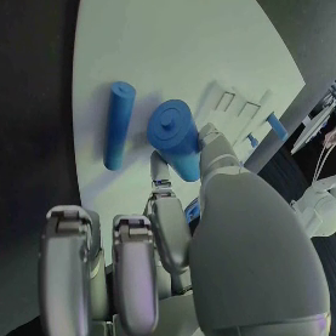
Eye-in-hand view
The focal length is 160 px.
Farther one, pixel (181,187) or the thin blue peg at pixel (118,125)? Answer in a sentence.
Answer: Between pixel (181,187) and the thin blue peg at pixel (118,125), the greater distance from the camera belongs to pixel (181,187).
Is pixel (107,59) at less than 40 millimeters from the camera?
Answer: No
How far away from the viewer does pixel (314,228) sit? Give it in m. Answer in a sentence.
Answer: Pixel (314,228) sits 0.246 meters from the camera.
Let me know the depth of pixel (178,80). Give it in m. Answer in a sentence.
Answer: The estimated depth of pixel (178,80) from the camera is 0.119 meters.
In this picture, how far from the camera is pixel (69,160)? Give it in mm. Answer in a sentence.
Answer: Measured from the camera, pixel (69,160) is 113 millimeters away.
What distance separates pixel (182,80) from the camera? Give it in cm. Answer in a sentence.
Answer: In camera coordinates, pixel (182,80) has a depth of 12.1 centimeters.
